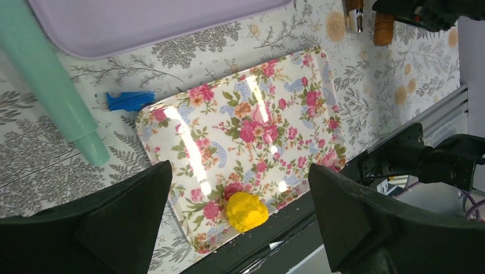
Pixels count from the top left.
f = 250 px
Operator: Viewing the camera frame through a mirror by mistake, on which side of the gripper would the pale green rolling pin seem to be, left or right?
Robot: right
Operator: In a right-to-left scan of the image, is the pale green rolling pin met before or after the midpoint?
Robot: after
